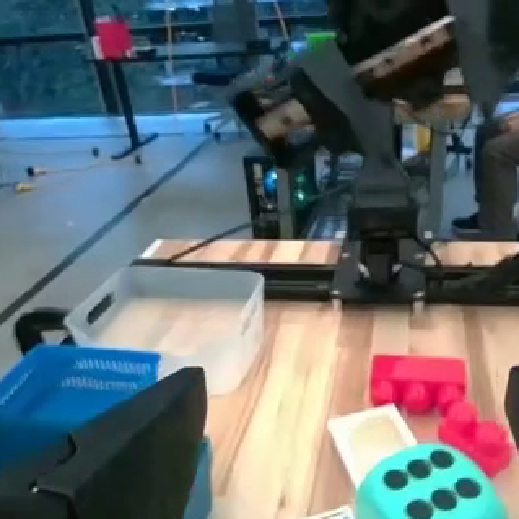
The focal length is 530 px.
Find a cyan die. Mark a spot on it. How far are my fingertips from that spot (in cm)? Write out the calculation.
Where the fingertips would meet: at (366, 389), depth ≈ 11.0 cm
Cyan die: at (433, 505), depth ≈ 34.2 cm
Forward = object depth − fingertip depth = 34.2 − 11.0 = 23.2 cm
Right of the fingertips ≈ 6.6 cm
Down from the fingertips ≈ 11.6 cm
Total distance = √(forward² + right² + down²) = √(23.2² + 6.6² + 11.6²) = 26.8 cm
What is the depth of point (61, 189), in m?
4.008
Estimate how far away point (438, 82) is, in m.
0.282
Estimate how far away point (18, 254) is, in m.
3.032
